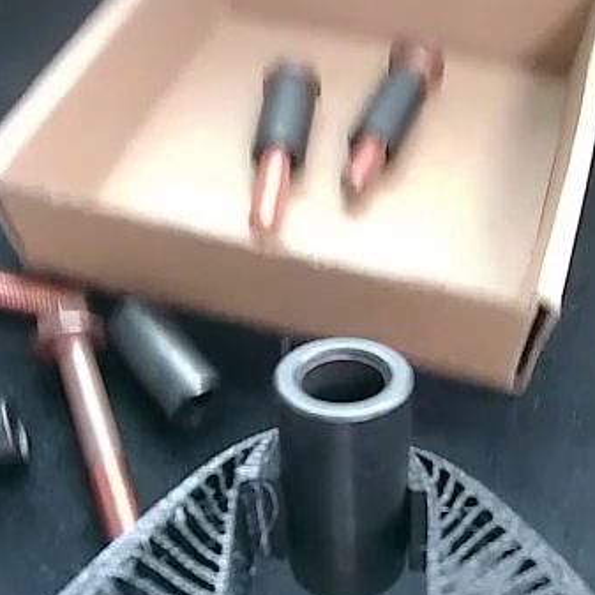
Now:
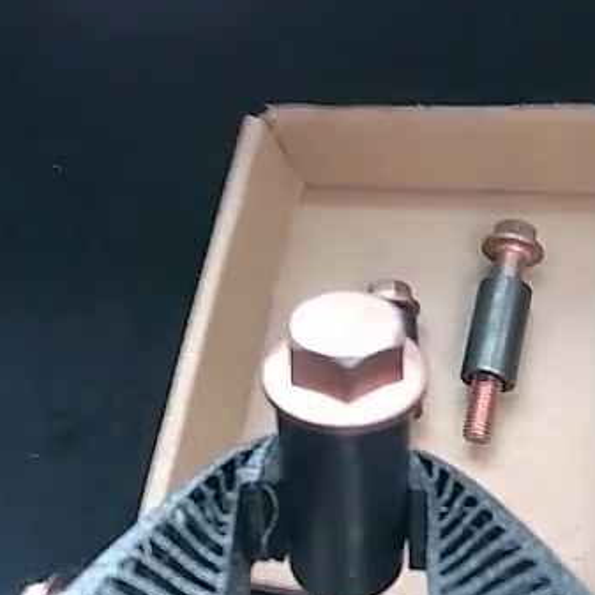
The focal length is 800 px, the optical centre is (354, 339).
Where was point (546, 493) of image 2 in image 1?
[407, 252]
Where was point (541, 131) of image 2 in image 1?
out of view
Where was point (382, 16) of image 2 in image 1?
out of view
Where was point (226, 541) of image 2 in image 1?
on the gripper
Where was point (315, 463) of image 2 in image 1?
on the gripper
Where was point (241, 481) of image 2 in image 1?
on the gripper
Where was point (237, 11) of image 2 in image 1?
out of view
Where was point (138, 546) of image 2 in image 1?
on the gripper
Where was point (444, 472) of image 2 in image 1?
on the gripper
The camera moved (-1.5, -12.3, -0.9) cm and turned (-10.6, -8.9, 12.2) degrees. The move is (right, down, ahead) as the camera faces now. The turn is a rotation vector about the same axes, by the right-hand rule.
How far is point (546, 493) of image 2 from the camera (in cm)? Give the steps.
Same point in image 1: (407, 252)
Lens distortion: small
Corrected for the turn = (407, 252) rotated by (10.6, 8.9, -12.2) degrees = (501, 71)
Disparity in y = 71 - 493 = -422 px
Pixels from centre = 71 - 339 = -268 px
Depth = (focal length × move down - pixels from centre × move ahead) / disparity = (800 × (-12.3) - (-268) × (-0.9)) / (-422) = (-9840 - 241.2) / (-422) = -10081.2 / (-422) = 23.9 cm
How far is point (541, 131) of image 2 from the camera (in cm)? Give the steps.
Same point in image 1: out of view, so can't triangulate
Depth by eye ≈ 25.8 cm
